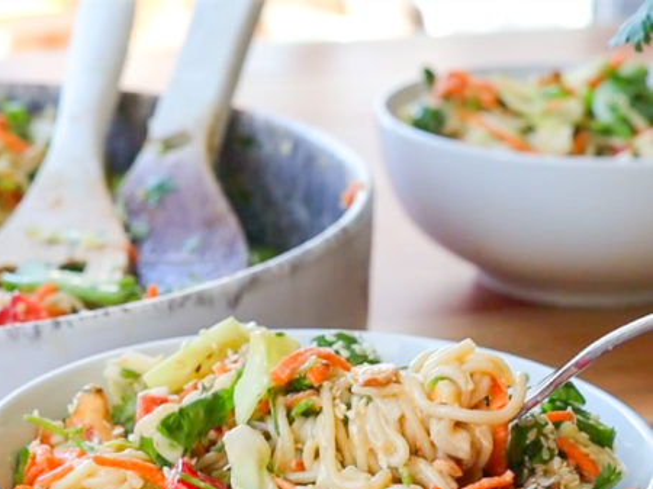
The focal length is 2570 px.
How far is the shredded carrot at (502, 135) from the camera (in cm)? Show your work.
Edge pixels: (471, 116), (532, 152)
True size ≈ 3.3 cm
Size in the image = √((532 − 471)² + (152 − 116)²) = 71 px
Distance from the camera = focal length × true size ÷ size in the image = 2570 × 3.3 ÷ 71 = 119.5 cm
